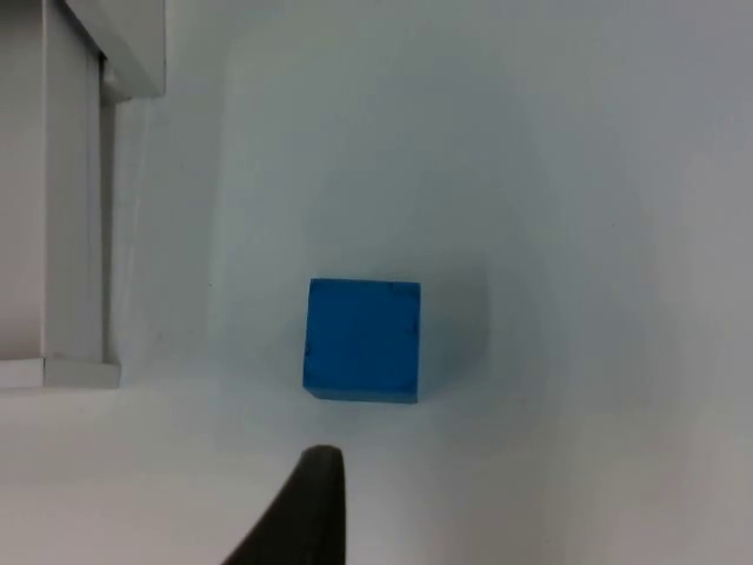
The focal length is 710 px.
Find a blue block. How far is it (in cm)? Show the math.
Position in the image: (362, 339)
Endpoints: (305, 338), (419, 343)
Span in pixels = √((419 - 305)² + (343 - 338)²) = 114 px
Physical span ≈ 5.0 cm
Depth = focal length · physical span / span in pixels = 710 · 5.0 / 114 = 31.1 cm
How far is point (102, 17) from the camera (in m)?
0.339
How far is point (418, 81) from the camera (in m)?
0.401
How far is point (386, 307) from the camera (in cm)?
31.5
